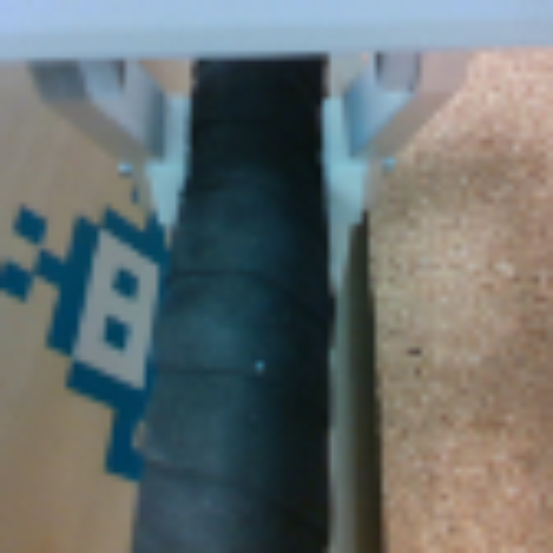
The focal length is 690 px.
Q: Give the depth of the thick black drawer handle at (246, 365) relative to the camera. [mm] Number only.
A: 114
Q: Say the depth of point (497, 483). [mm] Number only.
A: 219
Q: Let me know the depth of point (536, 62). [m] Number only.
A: 0.279
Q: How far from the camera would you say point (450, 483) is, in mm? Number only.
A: 227
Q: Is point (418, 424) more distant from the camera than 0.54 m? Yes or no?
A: No.
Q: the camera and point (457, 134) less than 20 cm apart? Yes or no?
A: No.
